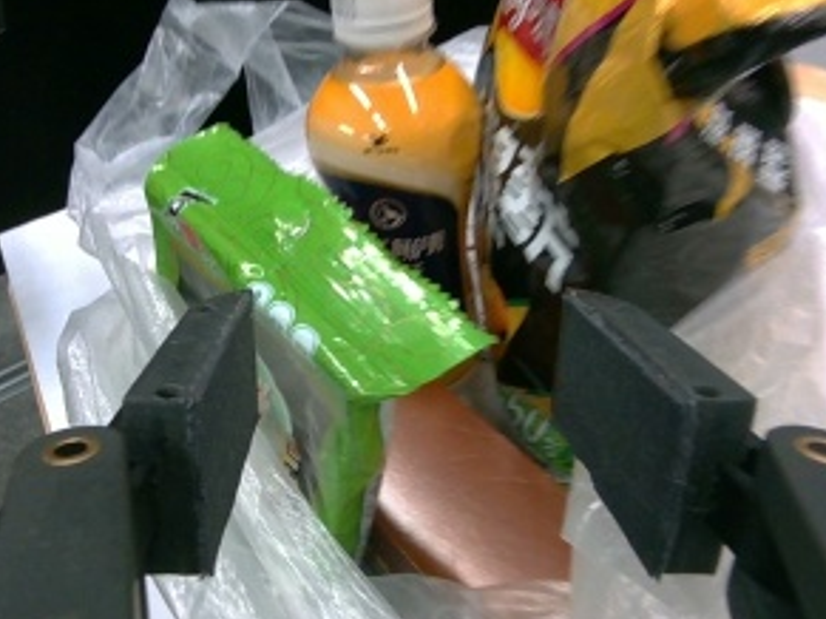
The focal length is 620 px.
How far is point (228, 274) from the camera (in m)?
0.15
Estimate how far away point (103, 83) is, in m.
1.16
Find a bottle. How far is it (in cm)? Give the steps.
Pixel: (393, 109)
Opposite edges: (307, 117), (476, 133)
Size in the image = sqrt((476 - 307)^2 + (133 - 117)^2) = 170 px
Actual size ≈ 5.5 cm
Distance from the camera = focal length * actual size / size in the image = 620 * 5.5 / 170 = 20.1 cm
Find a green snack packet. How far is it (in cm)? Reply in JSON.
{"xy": [254, 231], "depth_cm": 15.6}
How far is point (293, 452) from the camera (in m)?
0.15
